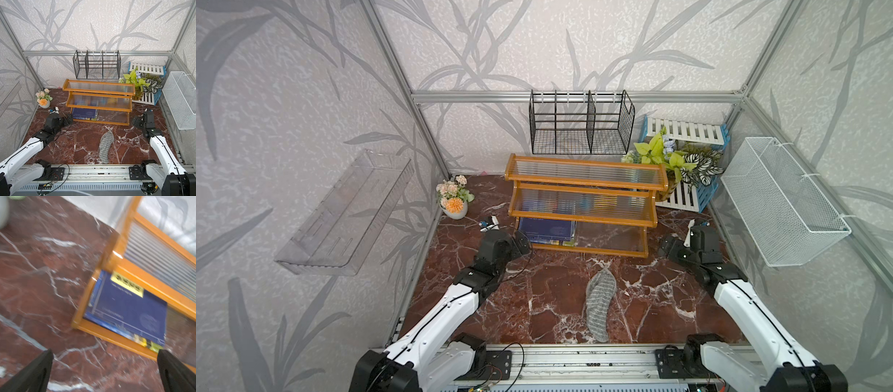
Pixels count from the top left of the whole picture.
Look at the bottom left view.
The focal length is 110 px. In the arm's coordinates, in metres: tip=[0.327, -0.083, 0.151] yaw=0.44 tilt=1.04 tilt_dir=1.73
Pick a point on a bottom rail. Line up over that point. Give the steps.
Bottom rail: at (118, 336)
Going straight down, the gripper lands at: (73, 357)
Offset right in the image: about 0.087 m
Offset up in the image: about 0.036 m
Image right, in the arm's axes = (cos(yaw), sin(yaw)) = (cos(0.44), sin(0.44)) = (0.905, 0.426)
Image up, in the arm's axes = (-sin(yaw), cos(yaw)) = (-0.426, 0.905)
Move = offset right * image right + offset up * image up = 0.087 * (0.905, 0.426) + 0.036 * (-0.426, 0.905) = (0.063, 0.070) m
New position = tip + move = (0.327, -0.083) + (0.063, 0.070) = (0.390, -0.013) m
Length of the move = sqrt(0.063^2 + 0.070^2) = 0.094 m
Already lined up (within 0.02 m)? 0.094 >= 0.02, so no
